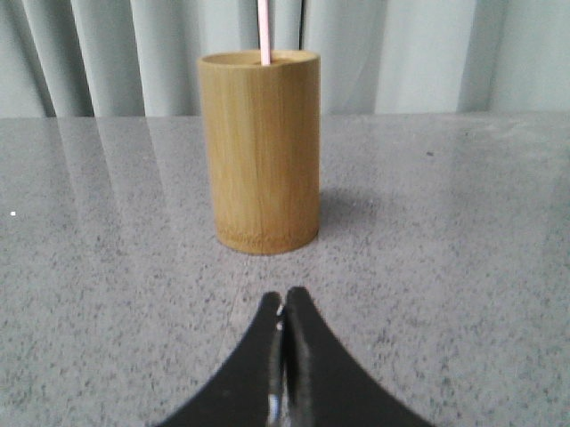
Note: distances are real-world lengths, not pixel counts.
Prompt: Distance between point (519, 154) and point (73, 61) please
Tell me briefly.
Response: I get 64.9 centimetres.

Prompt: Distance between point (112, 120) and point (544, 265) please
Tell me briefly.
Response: I get 59.5 centimetres.

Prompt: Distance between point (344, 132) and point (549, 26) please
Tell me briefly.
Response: I get 33.0 centimetres.

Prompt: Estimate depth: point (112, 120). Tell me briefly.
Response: About 66.7 centimetres from the camera.

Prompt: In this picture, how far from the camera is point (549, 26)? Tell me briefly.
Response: Estimated at 61.4 centimetres.

